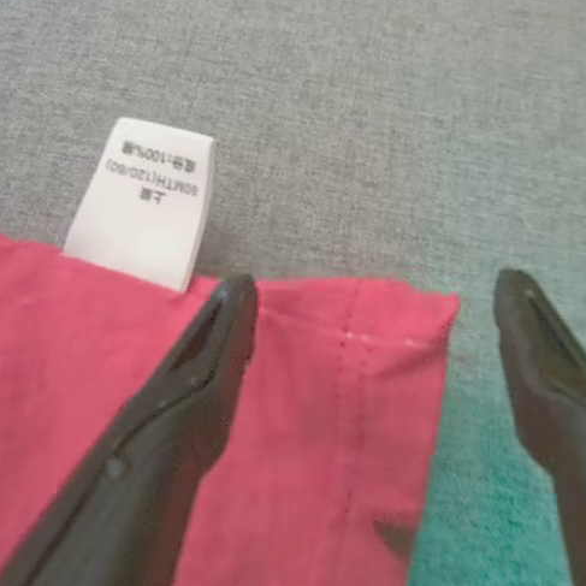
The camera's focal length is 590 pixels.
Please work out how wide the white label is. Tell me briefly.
2.6 centimeters or so.
